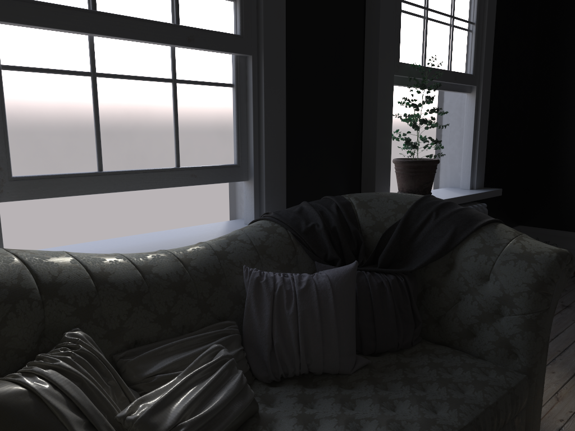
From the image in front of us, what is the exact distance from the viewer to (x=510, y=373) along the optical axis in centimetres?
217

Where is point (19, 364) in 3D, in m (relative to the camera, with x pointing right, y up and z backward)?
(-0.83, -0.43, -1.55)

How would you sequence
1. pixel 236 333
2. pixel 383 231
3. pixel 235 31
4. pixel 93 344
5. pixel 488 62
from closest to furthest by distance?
pixel 93 344
pixel 236 333
pixel 383 231
pixel 235 31
pixel 488 62

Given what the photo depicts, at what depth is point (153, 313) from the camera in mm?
1923

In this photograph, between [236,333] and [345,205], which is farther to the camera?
[345,205]

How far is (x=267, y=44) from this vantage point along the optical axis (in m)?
2.86

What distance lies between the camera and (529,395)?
7.28 feet

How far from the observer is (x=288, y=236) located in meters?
2.47

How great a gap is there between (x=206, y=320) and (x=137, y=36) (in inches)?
53.8

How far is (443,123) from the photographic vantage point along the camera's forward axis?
201 inches

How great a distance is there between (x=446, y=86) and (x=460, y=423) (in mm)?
3377

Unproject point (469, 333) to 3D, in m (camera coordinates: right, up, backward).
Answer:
(0.88, -0.52, -2.40)

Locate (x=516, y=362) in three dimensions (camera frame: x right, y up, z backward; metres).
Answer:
(1.03, -0.62, -2.24)

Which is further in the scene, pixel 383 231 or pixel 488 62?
pixel 488 62

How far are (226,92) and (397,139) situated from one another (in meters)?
1.79

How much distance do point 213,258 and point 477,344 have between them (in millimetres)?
1312

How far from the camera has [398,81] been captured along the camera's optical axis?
394 centimetres

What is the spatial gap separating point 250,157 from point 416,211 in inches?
40.4

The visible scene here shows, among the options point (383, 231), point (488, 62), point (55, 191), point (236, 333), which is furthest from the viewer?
point (488, 62)

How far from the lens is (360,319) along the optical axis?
2.29 m

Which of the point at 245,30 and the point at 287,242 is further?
the point at 245,30

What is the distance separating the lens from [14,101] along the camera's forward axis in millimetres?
2102

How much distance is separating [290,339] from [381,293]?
556 millimetres
